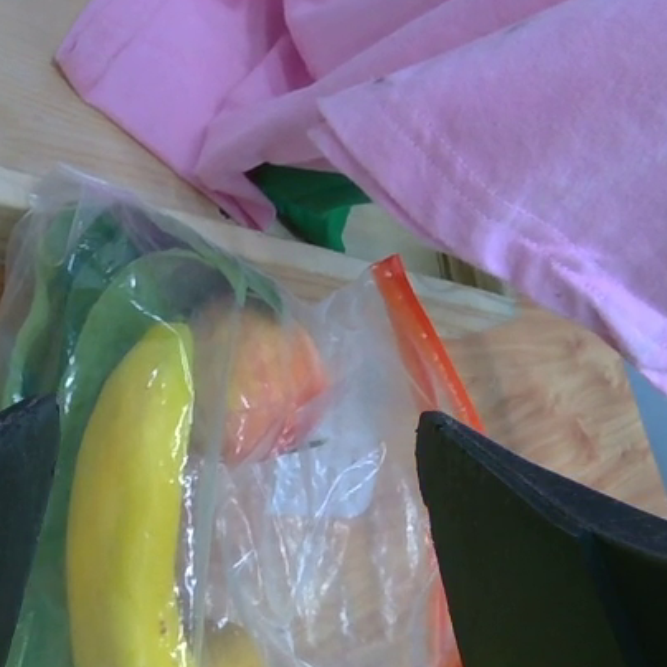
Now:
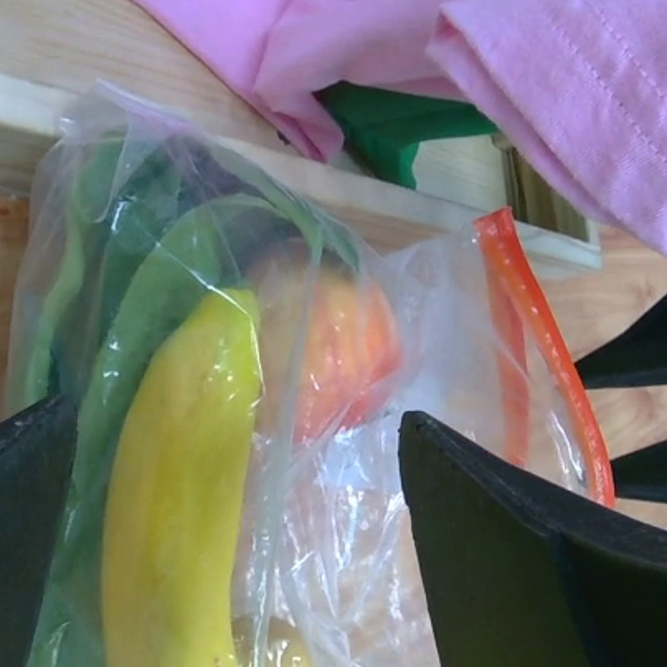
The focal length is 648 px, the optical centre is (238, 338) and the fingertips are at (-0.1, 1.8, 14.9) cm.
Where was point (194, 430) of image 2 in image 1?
[139, 430]
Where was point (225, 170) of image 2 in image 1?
[161, 230]
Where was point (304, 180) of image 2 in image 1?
[239, 244]
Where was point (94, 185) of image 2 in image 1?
[55, 240]
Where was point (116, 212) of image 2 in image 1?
[71, 257]
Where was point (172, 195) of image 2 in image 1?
[120, 251]
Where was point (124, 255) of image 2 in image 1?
[82, 296]
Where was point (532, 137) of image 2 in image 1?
[379, 190]
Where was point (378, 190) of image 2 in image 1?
[303, 251]
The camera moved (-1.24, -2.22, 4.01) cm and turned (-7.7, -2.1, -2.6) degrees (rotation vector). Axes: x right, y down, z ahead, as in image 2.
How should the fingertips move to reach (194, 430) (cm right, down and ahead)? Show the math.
Match in image 1: (139, 430)
Lens distortion: small
Corrected for the turn = (139, 430) rotated by (7.7, 2.1, 2.6) degrees = (162, 338)
Shift in y = 338 - 430 = -92 px
Pixels from centre = 338 - 338 = 0 px
Depth = (focal length * move down - pixels from centre * move ahead) / shift = (648 * (-2.22) - 0 * 4.01) / (-92) = (-1438.56 - 0) / (-92) = -1438.56 / (-92) = 15.6 cm
Right of the camera = (x - centre x) * depth / focal length = (194 - 238) * 15.6 / 648 = -1.1 cm
Down from the camera = (y - centre y) * depth / focal length = (430 - 338) * 15.6 / 648 = 2.2 cm
Offset = (right, down, depth) - fingertips = (-1.1, 2.2, 15.6) - (-0.1, 1.8, 14.9) = (-1.0, 0.4, 0.7) cm
Between the fingers? yes
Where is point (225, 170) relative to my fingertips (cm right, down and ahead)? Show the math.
Match in image 1: (161, 230)
Lens distortion: small
Corrected for the turn = (161, 230) rotated by (7.7, 2.1, 2.6) degrees = (190, 135)
Shift in x = 190 - 225 = -35 px
Pixels from centre = 190 - 238 = -48 px
Depth = (focal length * move right - pixels from centre * move ahead) / shift = (648 * (-1.24) - (-48) * 4.01) / (-35) = (-803.52 - (-192.48)) / (-35) = -611.04 / (-35) = 17.5 cm
Right of the camera = (x - centre x) * depth / focal length = (225 - 238) * 17.5 / 648 = -0.4 cm
Down from the camera = (y - centre y) * depth / focal length = (170 - 338) * 17.5 / 648 = -4.5 cm
Offset = (right, down, depth) - fingertips = (-0.4, -4.5, 17.5) - (-0.1, 1.8, 14.9) = (-0.3, -6.3, 2.6) cm
Between the fingers? no
